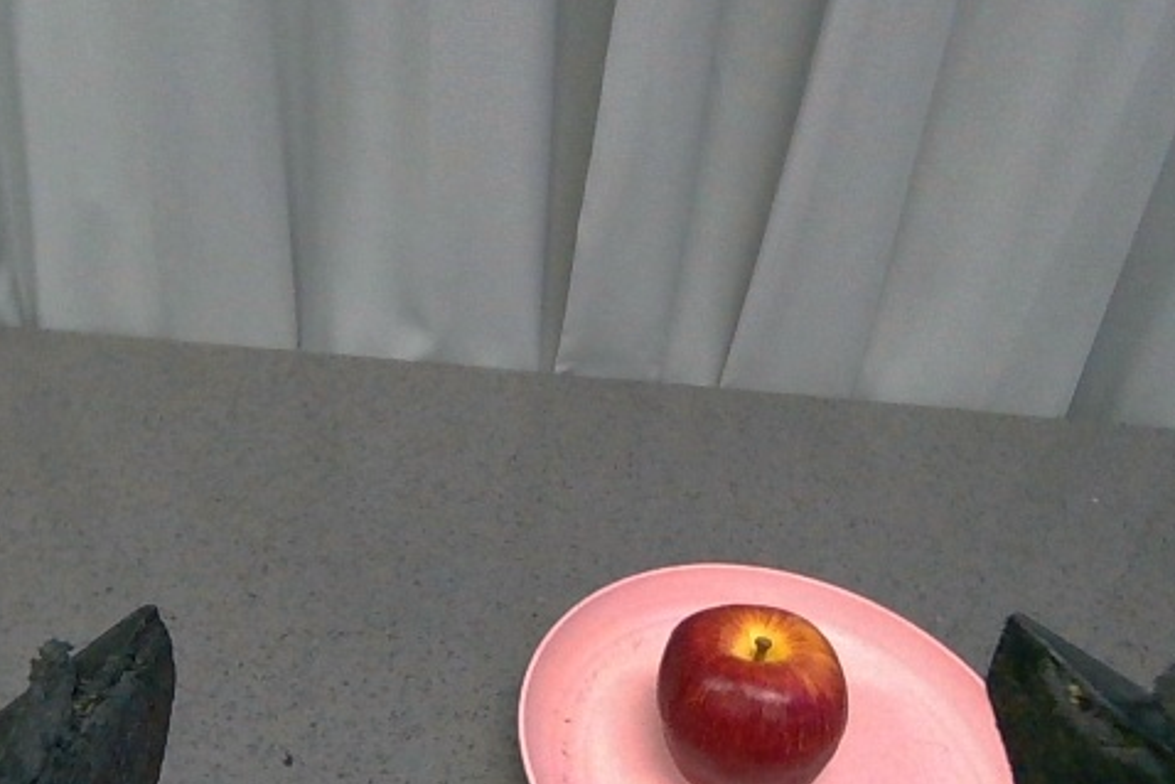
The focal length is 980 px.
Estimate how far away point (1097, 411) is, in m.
0.760
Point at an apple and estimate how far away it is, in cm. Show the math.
Position in the image: (755, 701)
Edge pixels: (660, 707), (846, 707)
Span in pixels = 846 - 660 = 186 px
True span ≈ 7.4 cm
Distance from the camera = focal length · true span / span in pixels = 980 · 7.4 / 186 = 39.0 cm
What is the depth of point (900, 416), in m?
0.734
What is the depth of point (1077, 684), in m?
0.086
